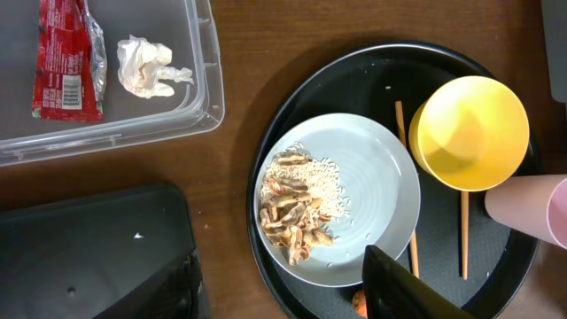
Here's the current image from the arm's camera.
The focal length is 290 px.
To end up at the crumpled white tissue at 151,68, should the red snack wrapper at 61,61 be nudged left or right?
[A] right
[B] left
A
Determine whether a 10 cm forward translation of the gripper leaves the fingertips short of the point level with the crumpled white tissue at 151,68.
[A] No
[B] Yes
B
